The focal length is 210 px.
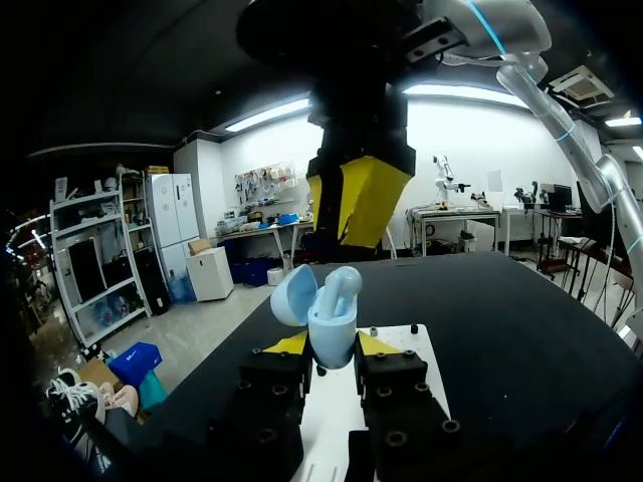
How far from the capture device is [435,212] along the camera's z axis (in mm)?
2089

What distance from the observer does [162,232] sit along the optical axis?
2.217 m

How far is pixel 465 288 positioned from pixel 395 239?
2.692 meters

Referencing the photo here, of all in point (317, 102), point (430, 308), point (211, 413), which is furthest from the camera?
point (430, 308)

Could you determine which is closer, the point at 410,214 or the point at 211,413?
the point at 211,413

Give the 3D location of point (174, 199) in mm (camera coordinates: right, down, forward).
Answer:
(-2433, -805, 2428)

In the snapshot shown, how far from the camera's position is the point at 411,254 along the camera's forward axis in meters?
3.041

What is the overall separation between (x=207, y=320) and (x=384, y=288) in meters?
2.122

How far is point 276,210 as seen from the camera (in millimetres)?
3272

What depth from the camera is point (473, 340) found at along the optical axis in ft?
0.777

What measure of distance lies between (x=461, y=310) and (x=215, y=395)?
1.325 feet

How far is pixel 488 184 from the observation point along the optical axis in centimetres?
218.9

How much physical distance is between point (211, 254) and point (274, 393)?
2.581m

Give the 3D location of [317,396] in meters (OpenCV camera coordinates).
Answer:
(-0.020, 0.157, 0.193)

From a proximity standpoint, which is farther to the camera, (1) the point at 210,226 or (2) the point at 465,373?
(1) the point at 210,226

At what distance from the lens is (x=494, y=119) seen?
215.2 cm

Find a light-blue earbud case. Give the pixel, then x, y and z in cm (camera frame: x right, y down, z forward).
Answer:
[331,328], at (-0.2, 3.3, 8.9)

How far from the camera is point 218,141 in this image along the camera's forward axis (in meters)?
3.187
